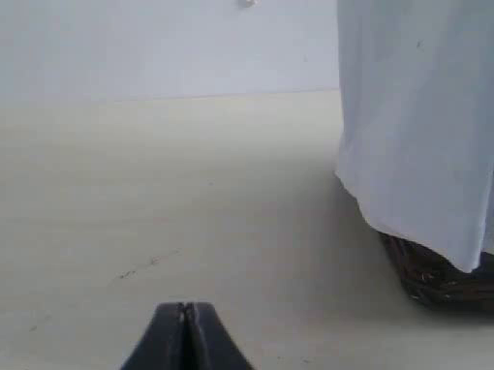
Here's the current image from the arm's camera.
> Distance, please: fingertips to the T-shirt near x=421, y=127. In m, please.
About 0.211m from the T-shirt near x=421, y=127.
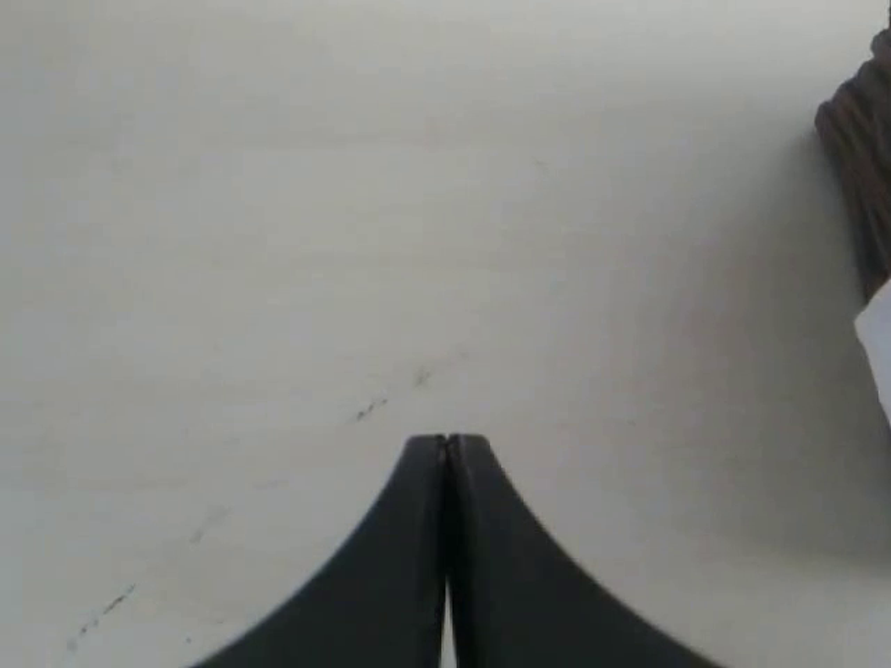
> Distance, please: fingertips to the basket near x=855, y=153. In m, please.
About 0.270m from the basket near x=855, y=153.
